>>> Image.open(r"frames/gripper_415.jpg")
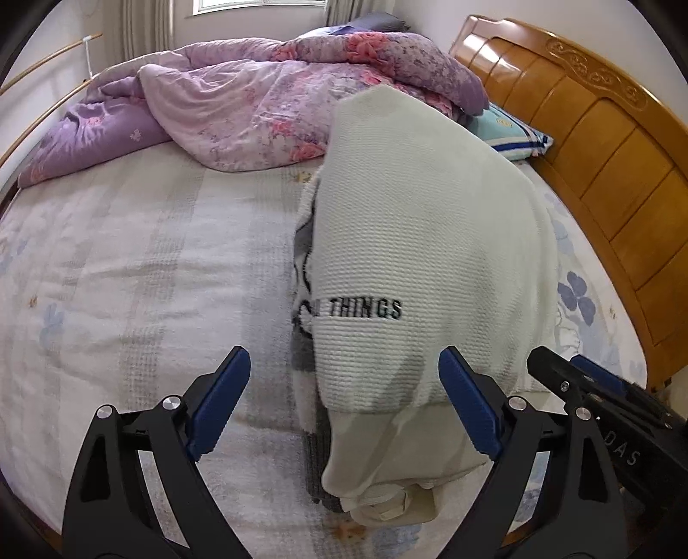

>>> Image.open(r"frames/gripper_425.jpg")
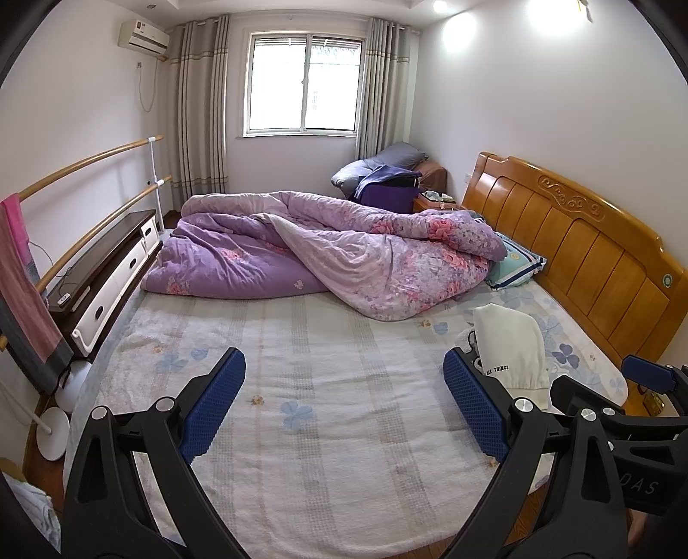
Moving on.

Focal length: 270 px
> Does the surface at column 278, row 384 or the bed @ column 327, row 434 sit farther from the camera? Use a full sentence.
From the camera's viewpoint, the farther of the surface at column 278, row 384 and the bed @ column 327, row 434 is the surface at column 278, row 384.
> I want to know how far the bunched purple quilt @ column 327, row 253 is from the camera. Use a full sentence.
The bunched purple quilt @ column 327, row 253 has a depth from the camera of 101.5 centimetres.
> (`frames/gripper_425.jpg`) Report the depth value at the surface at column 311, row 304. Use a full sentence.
The distance between the lens and the surface at column 311, row 304 is 96.9 centimetres.
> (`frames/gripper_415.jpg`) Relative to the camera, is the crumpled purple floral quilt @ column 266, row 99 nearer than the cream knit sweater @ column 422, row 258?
nope
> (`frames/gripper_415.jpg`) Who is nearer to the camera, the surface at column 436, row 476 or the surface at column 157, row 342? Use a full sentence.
Of the surface at column 436, row 476 and the surface at column 157, row 342, the lower depth value goes to the surface at column 436, row 476.
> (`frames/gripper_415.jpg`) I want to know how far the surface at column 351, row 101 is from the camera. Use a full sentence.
The camera sees the surface at column 351, row 101 at a depth of 18.2 centimetres.
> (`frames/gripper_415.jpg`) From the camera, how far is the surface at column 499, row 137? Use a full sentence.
The surface at column 499, row 137 is at a depth of 65.0 centimetres.
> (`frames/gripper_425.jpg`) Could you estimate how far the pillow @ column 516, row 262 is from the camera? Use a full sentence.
In camera coordinates, the pillow @ column 516, row 262 has a depth of 118.5 centimetres.
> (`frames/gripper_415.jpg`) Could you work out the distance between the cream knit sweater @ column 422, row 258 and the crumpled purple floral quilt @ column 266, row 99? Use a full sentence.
The distance from the cream knit sweater @ column 422, row 258 to the crumpled purple floral quilt @ column 266, row 99 is 56.0 centimetres.
